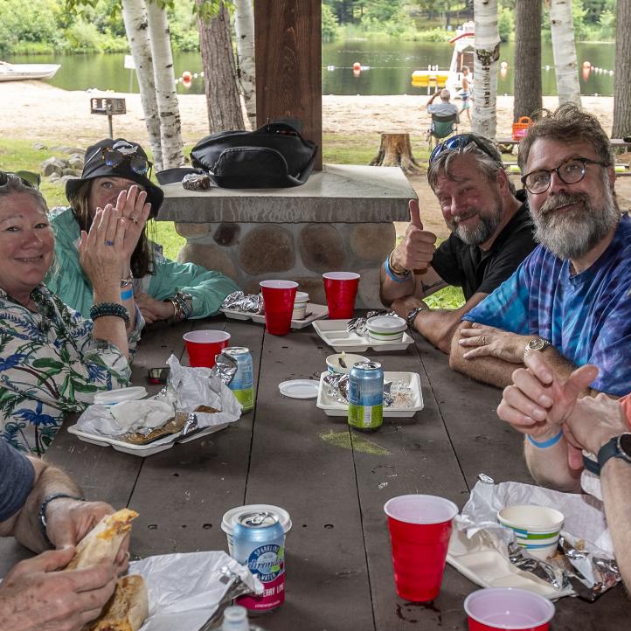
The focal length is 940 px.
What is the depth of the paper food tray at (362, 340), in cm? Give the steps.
Edge pixels: (316, 333), (413, 339)
True size ≈ 38.3 cm
Size in the image = sqrt((413 - 316)^2 + (339 - 333)^2) = 97 px
Depth = focal length * true size / size in the image = 940 * 38.3 / 97 = 371.2 cm
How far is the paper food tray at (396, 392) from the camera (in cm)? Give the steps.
Edge pixels: (316, 398), (423, 398)
True size ≈ 33.3 cm
Size in the image = 423 - 316 = 107 px
Depth = focal length * true size / size in the image = 940 * 33.3 / 107 = 292.5 cm
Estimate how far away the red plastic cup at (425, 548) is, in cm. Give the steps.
Edge pixels: (422, 494), (422, 604)
True size ≈ 21.6 cm
Size in the image = 604 - 494 = 110 px
Depth = focal length * true size / size in the image = 940 * 21.6 / 110 = 184.6 cm
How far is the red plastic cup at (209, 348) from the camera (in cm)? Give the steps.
Edge pixels: (182, 336), (230, 336)
True size ≈ 16.6 cm
Size in the image = 230 - 182 = 48 px
Depth = focal length * true size / size in the image = 940 * 16.6 / 48 = 325.1 cm
